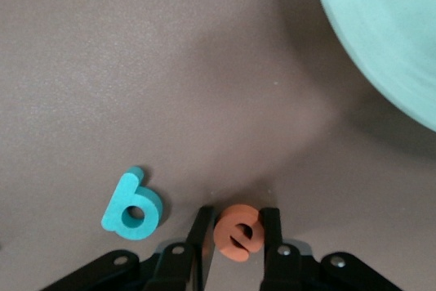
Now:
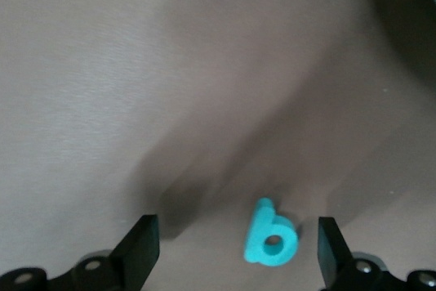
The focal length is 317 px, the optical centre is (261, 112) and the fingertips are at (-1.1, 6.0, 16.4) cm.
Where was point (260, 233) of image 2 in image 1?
[121, 201]
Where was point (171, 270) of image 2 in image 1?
[24, 225]
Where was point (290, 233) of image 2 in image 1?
[152, 207]
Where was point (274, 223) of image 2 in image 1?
[137, 193]
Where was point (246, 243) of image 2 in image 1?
[106, 208]
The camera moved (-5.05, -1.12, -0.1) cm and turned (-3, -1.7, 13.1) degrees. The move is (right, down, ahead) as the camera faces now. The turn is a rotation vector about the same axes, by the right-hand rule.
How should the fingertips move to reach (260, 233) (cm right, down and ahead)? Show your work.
In image 1: (121, 201)
Lens distortion: small
Without the rotation = (121, 201) rotated by (3, 1.7, -13.1) degrees = (155, 210)
Disparity in x = 155 - 260 = -105 px
Pixels from centre = 155 - 261 = -106 px
Depth = (focal length * move right - pixels from centre * move ahead) / disparity = (317 * (-5.05) - (-106) * (-0.1)) / (-105) = (-1600.85 - 10.6) / (-105) = -1611.45 / (-105) = 15.3 cm
Right of the camera = (x - centre x) * depth / focal length = (260 - 261) * 15.3 / 317 = 0.0 cm
Down from the camera = (y - centre y) * depth / focal length = (233 - 112) * 15.3 / 317 = 5.8 cm
Offset = (right, down, depth) - fingertips = (0.0, 5.8, 15.3) - (-1.1, 6.0, 16.4) = (1.1, -0.2, -1.1) cm
If I closed now, would that point be between the fingertips? yes
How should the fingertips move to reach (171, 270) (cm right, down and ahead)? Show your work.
In image 1: (24, 225)
Lens distortion: small
Without the rotation = (24, 225) rotated by (3, 1.7, -13.1) degrees = (71, 252)
Disparity in x = 71 - 171 = -100 px
Pixels from centre = 71 - 261 = -190 px
Depth = (focal length * move right - pixels from centre * move ahead) / disparity = (317 * (-5.05) - (-190) * (-0.1)) / (-100) = (-1600.85 - 19) / (-100) = -1619.85 / (-100) = 16.2 cm
Right of the camera ≈ -4.7 cm
Down from the camera ≈ 8.2 cm
Offset = (right, down, depth) - fingertips = (-4.7, 8.2, 16.2) - (-1.1, 6.0, 16.4) = (-3.6, 2.2, -0.2) cm
If I closed now, would that point be between the fingertips? no
